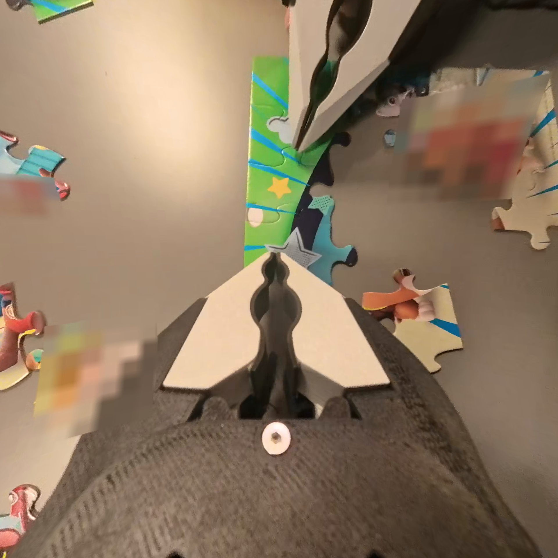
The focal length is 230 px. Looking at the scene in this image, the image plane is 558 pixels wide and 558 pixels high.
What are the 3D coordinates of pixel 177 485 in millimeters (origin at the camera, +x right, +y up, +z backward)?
(-19, -38, -43)

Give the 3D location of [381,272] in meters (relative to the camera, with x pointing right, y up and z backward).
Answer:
(0.069, 0.004, -0.158)

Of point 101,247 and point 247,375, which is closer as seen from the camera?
point 247,375

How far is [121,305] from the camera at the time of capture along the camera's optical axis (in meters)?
0.147

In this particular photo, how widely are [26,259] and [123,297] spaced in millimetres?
67

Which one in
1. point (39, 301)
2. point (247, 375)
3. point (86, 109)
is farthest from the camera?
point (86, 109)

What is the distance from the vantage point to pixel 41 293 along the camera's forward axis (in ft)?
0.480

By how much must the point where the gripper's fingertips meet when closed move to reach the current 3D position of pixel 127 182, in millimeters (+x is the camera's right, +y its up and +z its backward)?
(-104, 50, -8)

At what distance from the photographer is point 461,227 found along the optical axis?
16.5 cm

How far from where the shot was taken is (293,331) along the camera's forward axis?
3.22 inches

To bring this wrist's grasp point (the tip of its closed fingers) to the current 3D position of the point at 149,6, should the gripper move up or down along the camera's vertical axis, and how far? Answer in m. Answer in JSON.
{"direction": "up", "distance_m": 0.196}

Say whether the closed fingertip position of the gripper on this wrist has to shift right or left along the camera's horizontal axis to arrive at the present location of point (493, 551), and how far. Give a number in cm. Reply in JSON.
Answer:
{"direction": "right", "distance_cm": 3.4}

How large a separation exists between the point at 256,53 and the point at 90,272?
0.200 meters

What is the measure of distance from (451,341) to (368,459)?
14.1 cm

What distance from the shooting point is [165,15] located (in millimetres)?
181

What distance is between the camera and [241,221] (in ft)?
0.522

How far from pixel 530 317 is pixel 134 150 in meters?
0.293

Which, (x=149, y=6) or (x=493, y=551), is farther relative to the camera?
(x=149, y=6)

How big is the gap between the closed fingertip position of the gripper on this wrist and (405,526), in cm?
12.8

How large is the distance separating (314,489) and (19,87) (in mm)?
287

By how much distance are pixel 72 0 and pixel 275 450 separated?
1.042 feet

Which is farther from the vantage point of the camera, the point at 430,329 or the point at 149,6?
the point at 149,6

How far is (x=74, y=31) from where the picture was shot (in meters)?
0.176

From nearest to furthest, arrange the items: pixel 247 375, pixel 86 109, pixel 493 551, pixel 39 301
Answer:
pixel 493 551 → pixel 247 375 → pixel 39 301 → pixel 86 109

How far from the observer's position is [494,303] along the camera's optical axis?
157mm

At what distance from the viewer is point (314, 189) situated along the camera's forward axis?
0.165m

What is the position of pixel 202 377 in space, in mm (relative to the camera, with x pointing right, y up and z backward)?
(-22, -28, -66)
